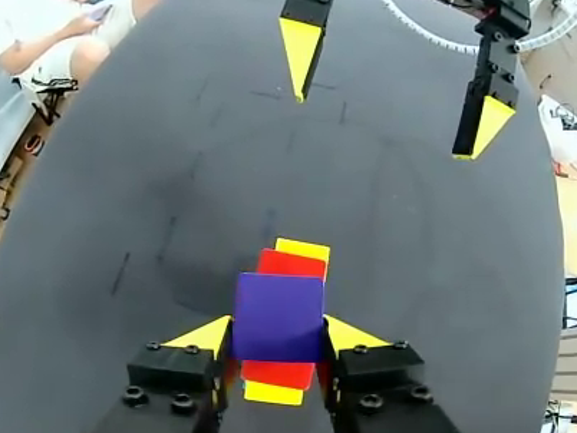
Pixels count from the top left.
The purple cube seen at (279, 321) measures 3 cm across.
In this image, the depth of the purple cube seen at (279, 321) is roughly 10 cm.
